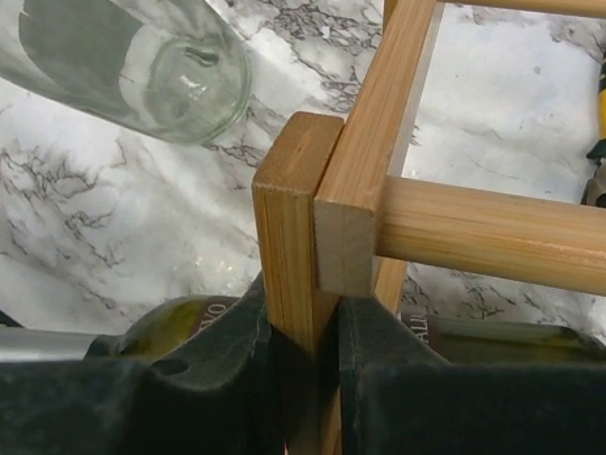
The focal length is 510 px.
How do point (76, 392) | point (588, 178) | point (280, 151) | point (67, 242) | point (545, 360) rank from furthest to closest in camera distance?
point (67, 242), point (588, 178), point (545, 360), point (280, 151), point (76, 392)

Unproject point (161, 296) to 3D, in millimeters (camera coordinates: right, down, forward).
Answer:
(-91, 44, 342)

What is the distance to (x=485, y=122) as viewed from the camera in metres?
0.292

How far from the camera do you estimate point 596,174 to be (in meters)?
0.267

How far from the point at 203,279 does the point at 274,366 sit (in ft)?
0.852

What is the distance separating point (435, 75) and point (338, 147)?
0.813 ft

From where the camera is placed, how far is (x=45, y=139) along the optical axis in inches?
14.45

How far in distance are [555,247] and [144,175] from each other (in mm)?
314

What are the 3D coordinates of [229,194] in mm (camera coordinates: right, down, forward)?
(-47, -22, 331)

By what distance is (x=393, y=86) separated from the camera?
0.293ft

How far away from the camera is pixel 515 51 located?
0.288 meters

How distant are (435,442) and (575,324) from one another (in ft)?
0.945

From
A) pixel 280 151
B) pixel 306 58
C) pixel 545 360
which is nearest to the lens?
pixel 280 151

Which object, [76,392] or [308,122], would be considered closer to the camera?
[76,392]

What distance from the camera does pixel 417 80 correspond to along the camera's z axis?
0.097 metres

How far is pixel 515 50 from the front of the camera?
288 millimetres

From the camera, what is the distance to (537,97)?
28.5cm

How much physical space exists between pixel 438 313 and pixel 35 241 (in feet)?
0.904

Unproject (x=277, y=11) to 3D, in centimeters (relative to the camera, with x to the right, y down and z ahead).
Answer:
(-1.6, -14.0, 32.6)

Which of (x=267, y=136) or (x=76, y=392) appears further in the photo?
(x=267, y=136)

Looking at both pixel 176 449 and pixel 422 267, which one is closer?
pixel 176 449

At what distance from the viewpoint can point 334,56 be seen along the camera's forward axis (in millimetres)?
316

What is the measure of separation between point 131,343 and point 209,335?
0.144m
